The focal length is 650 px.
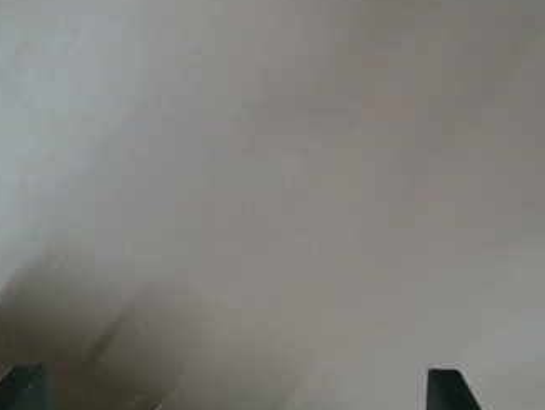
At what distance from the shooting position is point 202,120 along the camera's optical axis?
51.5 centimetres

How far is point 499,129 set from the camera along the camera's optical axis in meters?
0.54

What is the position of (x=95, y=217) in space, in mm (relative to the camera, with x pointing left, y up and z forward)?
(145, -9, 535)

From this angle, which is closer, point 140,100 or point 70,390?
point 140,100

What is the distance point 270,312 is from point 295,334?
0.03 m

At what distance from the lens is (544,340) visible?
2.010 ft

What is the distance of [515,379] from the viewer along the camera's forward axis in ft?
2.05

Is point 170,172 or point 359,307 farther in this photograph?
point 359,307

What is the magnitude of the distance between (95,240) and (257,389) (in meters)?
0.20

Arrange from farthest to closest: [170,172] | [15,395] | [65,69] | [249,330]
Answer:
[249,330] → [170,172] → [65,69] → [15,395]

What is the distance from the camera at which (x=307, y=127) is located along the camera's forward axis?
1.719 ft

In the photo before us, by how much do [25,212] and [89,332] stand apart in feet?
0.39

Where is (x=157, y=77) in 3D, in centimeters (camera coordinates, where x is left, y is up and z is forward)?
(9.0, 10.0, 50.1)

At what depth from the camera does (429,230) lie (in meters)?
0.56

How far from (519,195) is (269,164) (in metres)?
0.22

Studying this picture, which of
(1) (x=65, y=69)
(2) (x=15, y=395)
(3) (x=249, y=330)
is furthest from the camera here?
(3) (x=249, y=330)

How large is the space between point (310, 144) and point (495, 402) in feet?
1.04

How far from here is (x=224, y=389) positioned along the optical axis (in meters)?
0.60

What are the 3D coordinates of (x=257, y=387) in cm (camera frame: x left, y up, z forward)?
(1.3, -16.5, 60.2)

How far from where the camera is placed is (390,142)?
53.4 centimetres

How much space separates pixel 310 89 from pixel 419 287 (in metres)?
0.21

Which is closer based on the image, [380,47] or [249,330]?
[380,47]

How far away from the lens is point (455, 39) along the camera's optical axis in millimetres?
510
